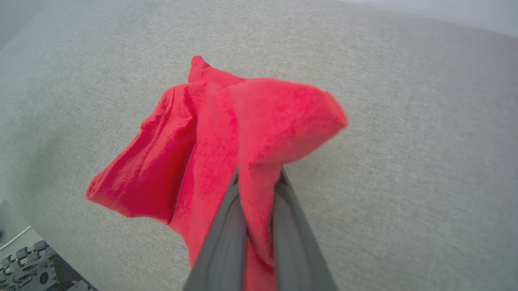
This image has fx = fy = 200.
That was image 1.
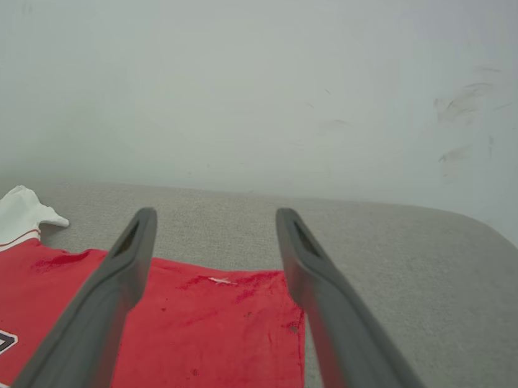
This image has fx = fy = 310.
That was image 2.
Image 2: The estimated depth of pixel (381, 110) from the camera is 0.551 metres.
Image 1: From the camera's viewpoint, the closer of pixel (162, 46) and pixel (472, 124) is pixel (472, 124).
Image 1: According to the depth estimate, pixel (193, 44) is 0.299 metres from the camera.
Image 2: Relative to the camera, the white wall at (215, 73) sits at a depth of 0.524 metres.
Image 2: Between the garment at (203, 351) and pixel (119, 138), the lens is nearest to the garment at (203, 351).
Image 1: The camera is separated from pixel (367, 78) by 0.236 metres.
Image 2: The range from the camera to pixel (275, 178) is 0.622 metres.
